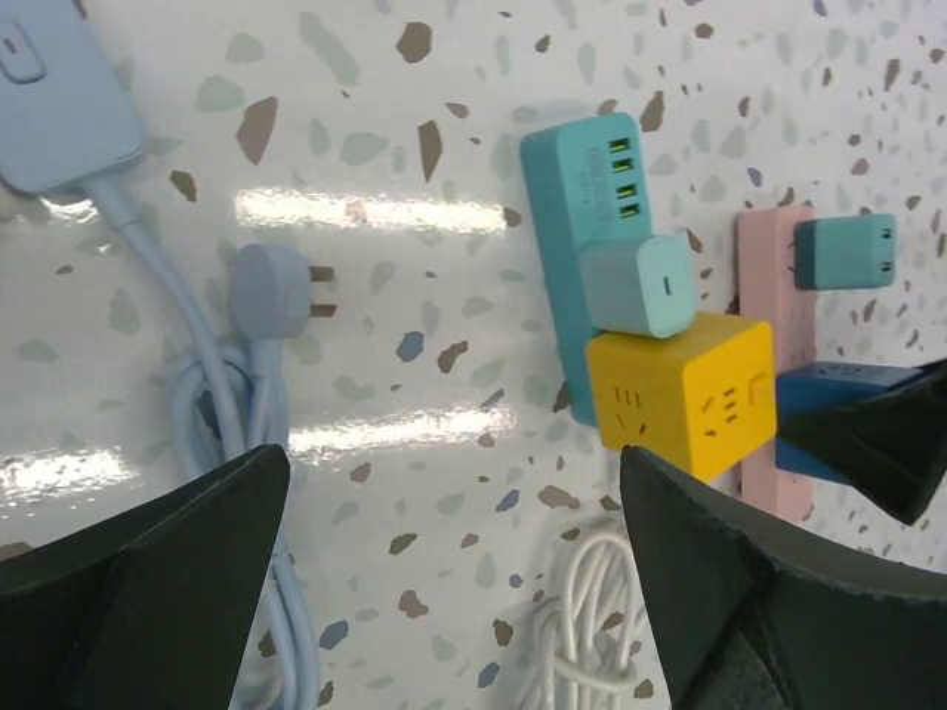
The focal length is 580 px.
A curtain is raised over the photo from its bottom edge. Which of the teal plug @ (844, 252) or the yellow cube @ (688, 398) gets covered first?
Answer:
the yellow cube
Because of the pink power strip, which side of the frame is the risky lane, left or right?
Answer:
right
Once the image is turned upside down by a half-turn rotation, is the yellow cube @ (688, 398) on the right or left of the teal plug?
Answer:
right
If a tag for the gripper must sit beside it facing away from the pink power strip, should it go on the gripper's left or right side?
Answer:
left
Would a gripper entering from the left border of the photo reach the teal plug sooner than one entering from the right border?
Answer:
no
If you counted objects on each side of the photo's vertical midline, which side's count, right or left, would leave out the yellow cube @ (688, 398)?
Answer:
left
